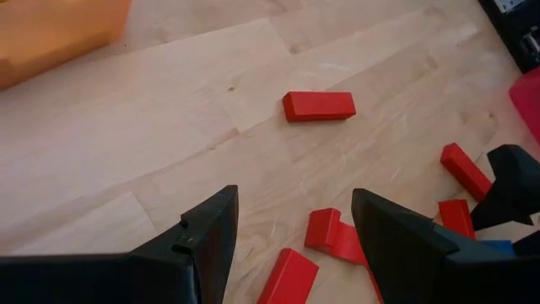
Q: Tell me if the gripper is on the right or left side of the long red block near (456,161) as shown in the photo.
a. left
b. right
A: a. left
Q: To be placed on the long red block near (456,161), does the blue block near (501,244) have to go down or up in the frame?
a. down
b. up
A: b. up
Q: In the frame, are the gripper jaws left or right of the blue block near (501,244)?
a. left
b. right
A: a. left
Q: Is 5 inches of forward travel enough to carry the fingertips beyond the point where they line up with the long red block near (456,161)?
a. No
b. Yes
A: a. No
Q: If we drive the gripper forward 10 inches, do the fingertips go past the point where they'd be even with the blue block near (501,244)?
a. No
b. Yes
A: b. Yes
